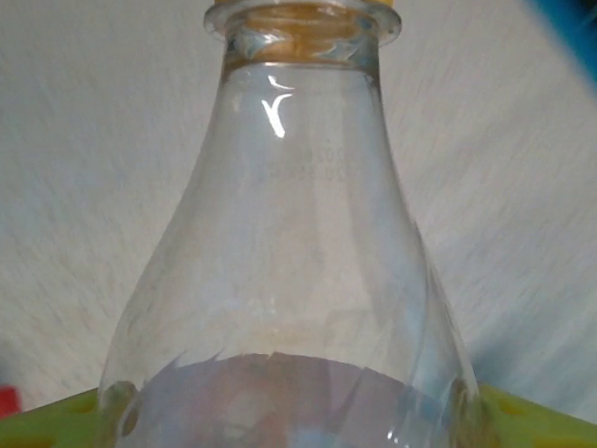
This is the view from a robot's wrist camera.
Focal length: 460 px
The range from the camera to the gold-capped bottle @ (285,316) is 0.06 meters.
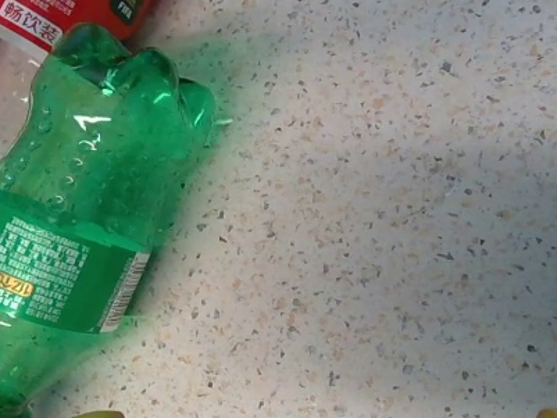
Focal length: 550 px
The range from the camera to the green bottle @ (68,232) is 0.18 meters.
